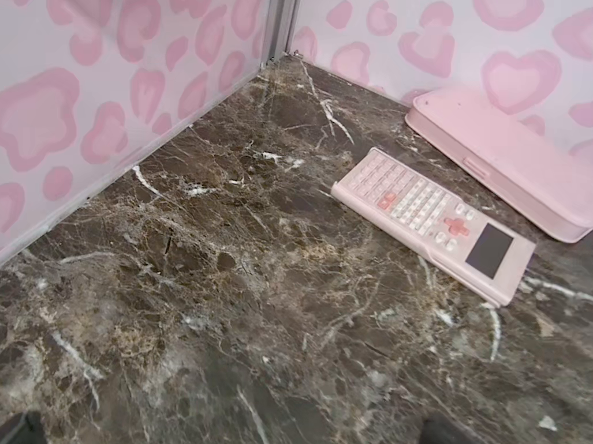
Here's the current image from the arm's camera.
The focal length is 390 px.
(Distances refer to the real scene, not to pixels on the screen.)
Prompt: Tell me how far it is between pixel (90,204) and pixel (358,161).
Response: 272 millimeters

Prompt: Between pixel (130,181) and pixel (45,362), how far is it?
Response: 166 millimeters

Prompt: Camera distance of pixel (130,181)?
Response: 342 millimeters

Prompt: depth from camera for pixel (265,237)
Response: 335 millimeters

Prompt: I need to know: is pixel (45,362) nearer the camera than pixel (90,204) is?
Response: yep

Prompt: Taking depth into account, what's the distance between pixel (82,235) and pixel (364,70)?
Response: 406 millimeters

